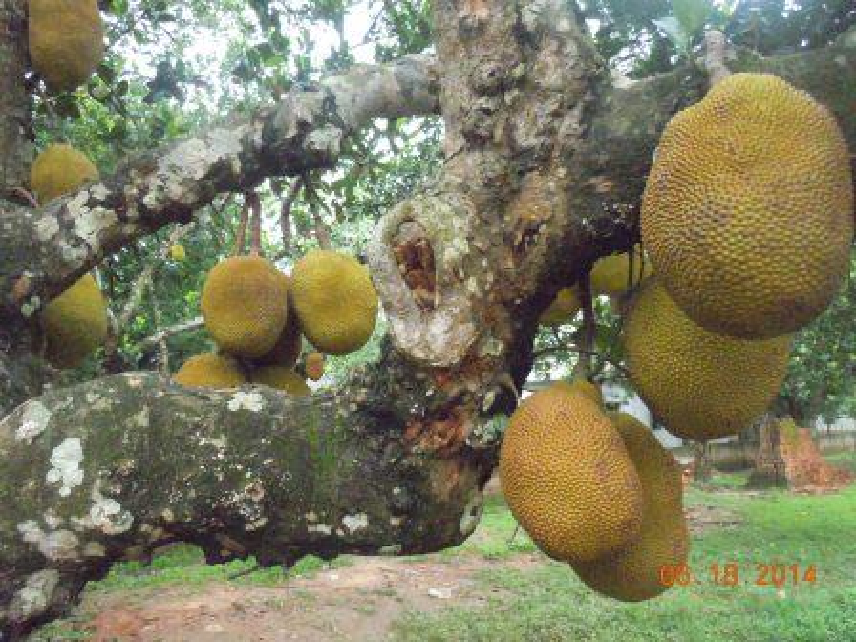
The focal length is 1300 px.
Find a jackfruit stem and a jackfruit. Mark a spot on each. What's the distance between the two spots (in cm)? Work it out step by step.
Jackfruit stem: pixel (585, 331), depth ≈ 264.9 cm
Jackfruit: pixel (656, 522), depth ≈ 255.5 cm
Offset in the image plane ≈ 39.7 cm
Depth offset = 264.9 - 255.5 = 9.4 cm
Straight-line distance = √(offset in the image plane² + depth offset²) = √(39.7² + 9.4²) = 40.8 cm
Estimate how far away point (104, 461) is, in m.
2.406
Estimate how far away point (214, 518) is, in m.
2.417
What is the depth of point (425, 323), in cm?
235.0
